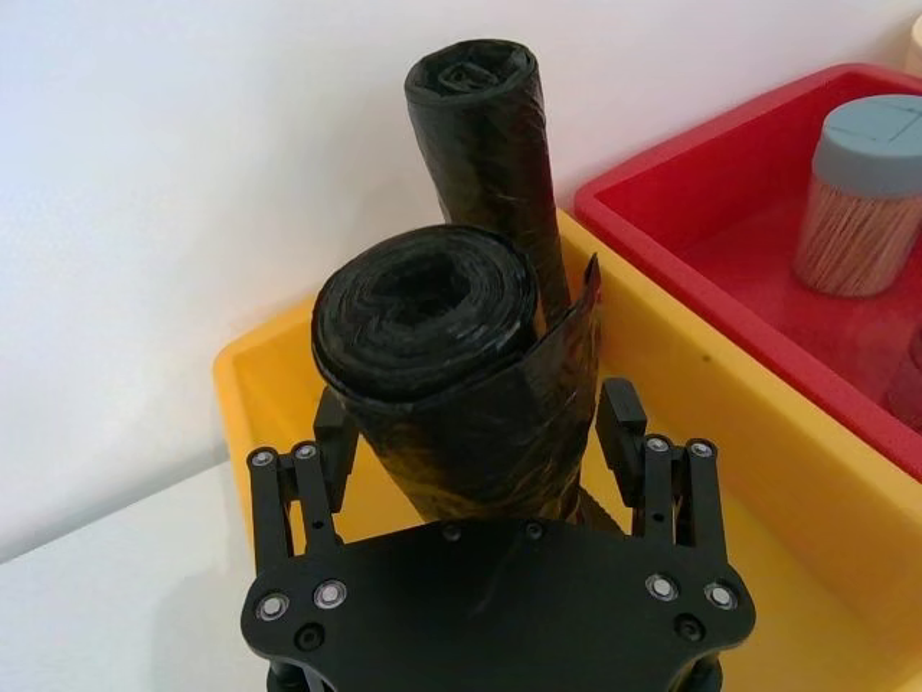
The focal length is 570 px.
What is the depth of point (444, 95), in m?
0.177
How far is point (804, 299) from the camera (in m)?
0.300
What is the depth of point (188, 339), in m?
0.305
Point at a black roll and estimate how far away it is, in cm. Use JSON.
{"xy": [476, 101], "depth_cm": 17.1}
